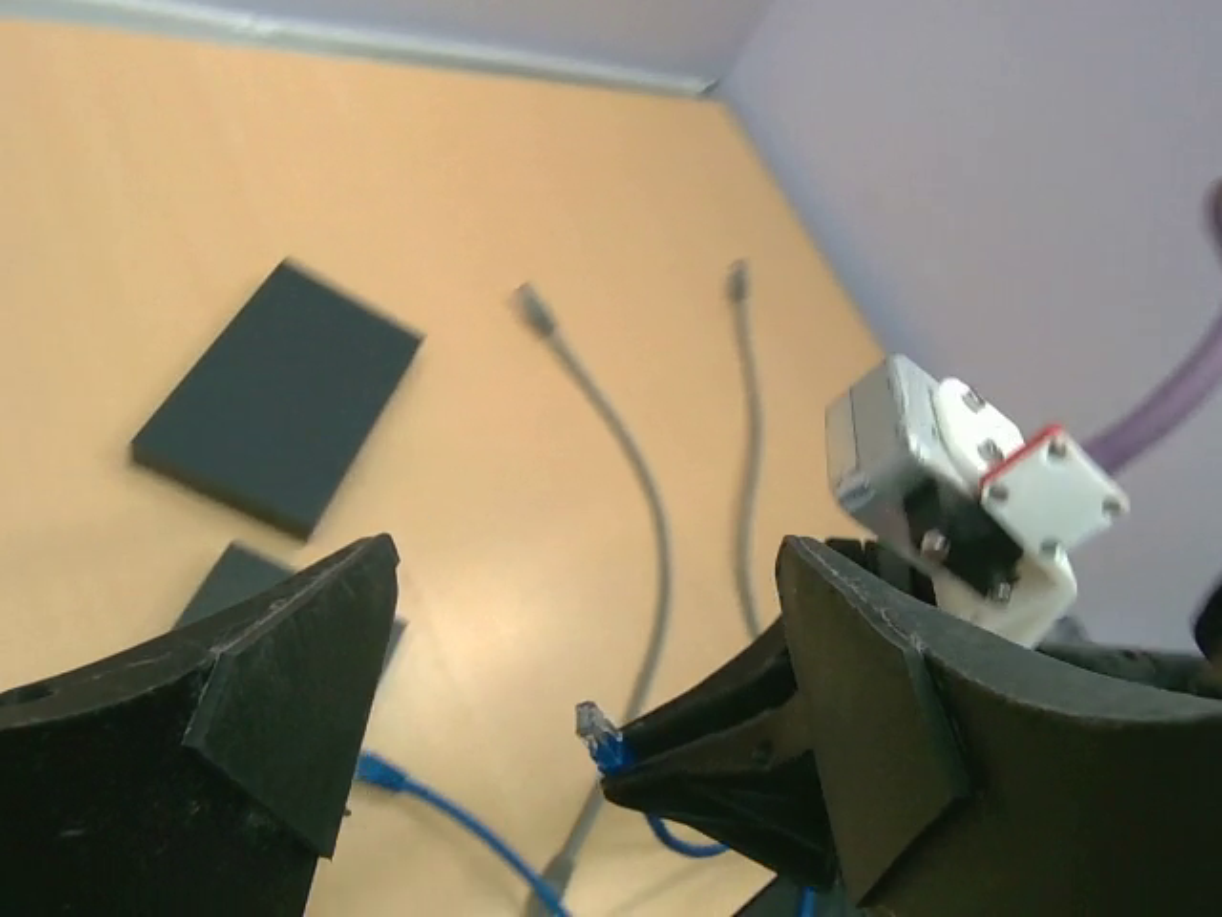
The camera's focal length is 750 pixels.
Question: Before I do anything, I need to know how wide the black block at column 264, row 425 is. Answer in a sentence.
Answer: To grasp the black block at column 264, row 425, the gripper must open about 92mm.

